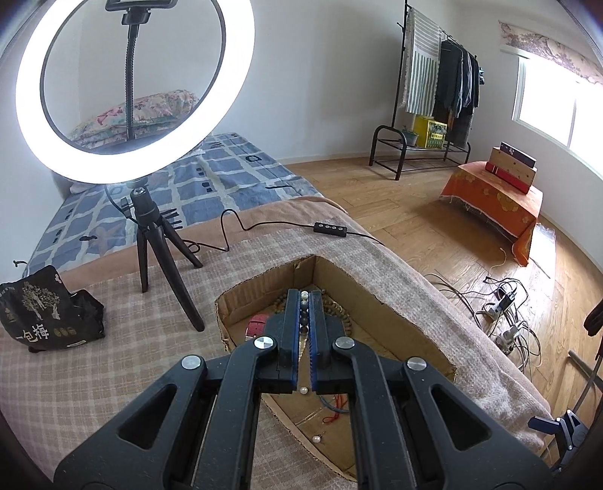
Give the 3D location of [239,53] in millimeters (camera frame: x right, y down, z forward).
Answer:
(-64, -186, 174)

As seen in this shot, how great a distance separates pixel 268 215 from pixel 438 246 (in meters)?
0.92

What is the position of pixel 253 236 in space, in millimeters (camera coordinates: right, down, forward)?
(-98, -2, 459)

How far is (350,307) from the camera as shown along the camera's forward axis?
0.31 metres

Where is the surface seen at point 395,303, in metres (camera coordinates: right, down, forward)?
(0.148, 0.104, 0.338)

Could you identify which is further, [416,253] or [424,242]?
[424,242]

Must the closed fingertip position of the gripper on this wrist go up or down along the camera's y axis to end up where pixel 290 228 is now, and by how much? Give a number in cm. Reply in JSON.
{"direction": "up", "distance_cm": 5.3}

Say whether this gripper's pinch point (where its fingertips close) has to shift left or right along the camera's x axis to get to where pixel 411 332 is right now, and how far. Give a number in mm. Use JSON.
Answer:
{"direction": "right", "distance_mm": 130}

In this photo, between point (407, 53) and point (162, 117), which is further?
point (407, 53)

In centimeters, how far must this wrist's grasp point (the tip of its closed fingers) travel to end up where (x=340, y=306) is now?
21.4

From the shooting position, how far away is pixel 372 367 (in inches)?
2.38

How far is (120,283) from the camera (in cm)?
32.4

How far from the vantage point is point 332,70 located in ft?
4.71

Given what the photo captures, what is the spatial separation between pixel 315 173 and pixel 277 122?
1.536 feet

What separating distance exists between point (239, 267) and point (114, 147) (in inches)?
10.98

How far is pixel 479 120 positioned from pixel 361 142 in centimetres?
164.1

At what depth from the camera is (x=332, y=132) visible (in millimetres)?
1787

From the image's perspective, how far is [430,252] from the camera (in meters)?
0.98

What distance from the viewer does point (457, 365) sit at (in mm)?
242

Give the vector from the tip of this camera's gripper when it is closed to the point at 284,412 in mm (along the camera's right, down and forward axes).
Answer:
(-19, 158, 73)

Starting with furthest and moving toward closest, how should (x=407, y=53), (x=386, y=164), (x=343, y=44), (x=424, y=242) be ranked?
(x=386, y=164) > (x=343, y=44) > (x=407, y=53) > (x=424, y=242)

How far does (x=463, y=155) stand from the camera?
2341 millimetres

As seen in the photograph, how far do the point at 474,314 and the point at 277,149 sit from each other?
63.16 inches

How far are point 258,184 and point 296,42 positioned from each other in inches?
50.83

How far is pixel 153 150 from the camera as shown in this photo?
0.618ft

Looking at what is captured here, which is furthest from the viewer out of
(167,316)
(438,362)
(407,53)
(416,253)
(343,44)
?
(343,44)

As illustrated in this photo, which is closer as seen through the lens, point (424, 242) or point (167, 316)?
point (167, 316)
